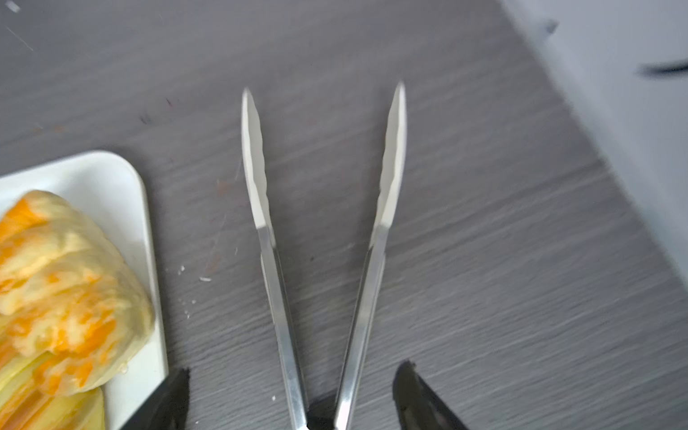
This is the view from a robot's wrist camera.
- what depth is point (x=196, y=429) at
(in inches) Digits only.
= 6.6
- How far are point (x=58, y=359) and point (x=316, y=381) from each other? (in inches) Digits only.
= 5.4
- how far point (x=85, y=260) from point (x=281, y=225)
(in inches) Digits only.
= 4.5
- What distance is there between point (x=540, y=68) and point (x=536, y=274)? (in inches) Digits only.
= 5.7
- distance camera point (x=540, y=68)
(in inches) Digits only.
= 9.9
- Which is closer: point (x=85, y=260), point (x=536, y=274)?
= point (x=85, y=260)
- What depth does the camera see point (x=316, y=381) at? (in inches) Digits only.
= 7.2
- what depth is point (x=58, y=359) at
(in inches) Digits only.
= 5.1
